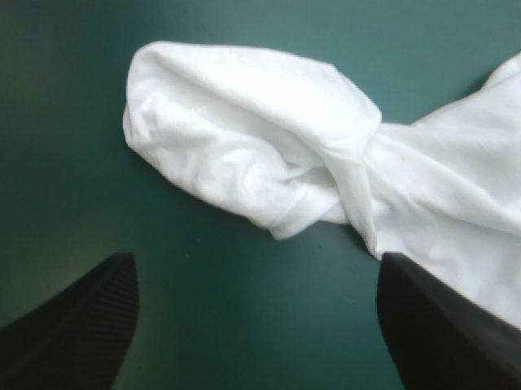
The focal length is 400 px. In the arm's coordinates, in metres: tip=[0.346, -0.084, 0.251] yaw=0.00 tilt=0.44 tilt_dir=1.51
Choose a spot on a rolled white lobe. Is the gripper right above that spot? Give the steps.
Rolled white lobe: pixel (244, 154)
Where the gripper would land: (253, 236)
Error right in the image ≈ -0.005 m
Error up in the image ≈ 0.059 m
Image right, in the arm's axes = (cos(yaw), sin(yaw)) = (cos(0.00), sin(0.00)) = (1.000, 0.000)
Image up, in the arm's axes = (-sin(yaw), cos(yaw)) = (0.000, 1.000)
Move = error right × image right + error up × image up = -0.005 × (1.000, 0.000) + 0.059 × (0.000, 1.000) = (-0.005, 0.059) m
Target = tip + move = (0.346, -0.084) + (-0.005, 0.059) = (0.341, -0.025) m
Length of the move = √((-0.005)² + 0.059²) = 0.059 m
Lined up (within 0.02 m)? 0.059 ≥ 0.02, so no
